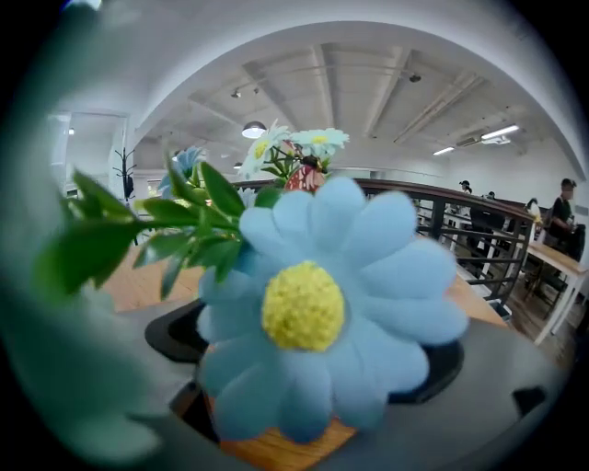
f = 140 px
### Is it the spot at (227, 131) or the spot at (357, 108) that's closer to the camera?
spot at (357, 108)

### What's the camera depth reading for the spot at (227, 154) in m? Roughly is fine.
6.0

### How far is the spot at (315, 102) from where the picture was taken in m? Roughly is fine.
3.6

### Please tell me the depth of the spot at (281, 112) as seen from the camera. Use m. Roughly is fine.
3.9

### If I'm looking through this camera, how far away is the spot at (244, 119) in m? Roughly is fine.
4.2

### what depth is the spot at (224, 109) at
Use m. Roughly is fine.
3.3

